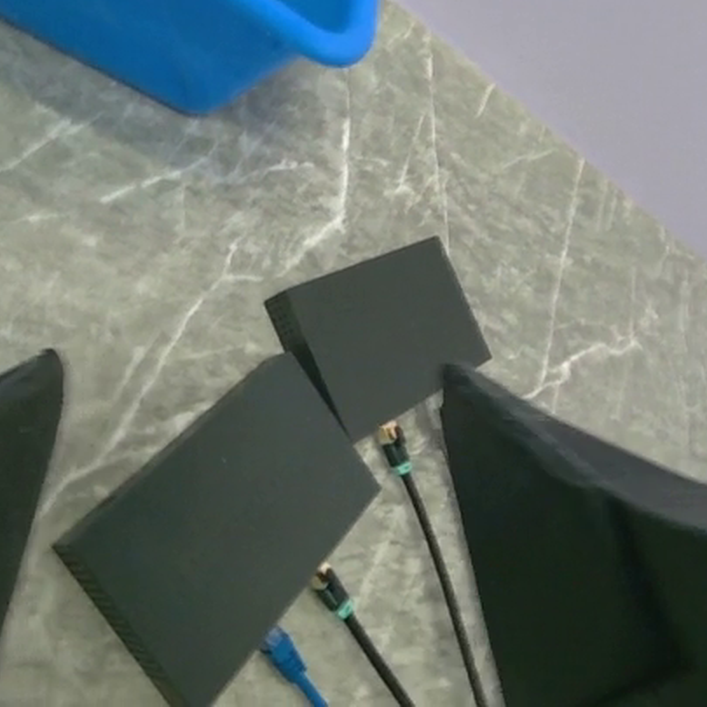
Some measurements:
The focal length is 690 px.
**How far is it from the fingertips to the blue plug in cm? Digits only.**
26.0

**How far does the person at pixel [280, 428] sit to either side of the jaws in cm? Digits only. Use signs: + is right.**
Not in frame

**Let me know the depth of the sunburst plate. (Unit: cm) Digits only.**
Not in the image

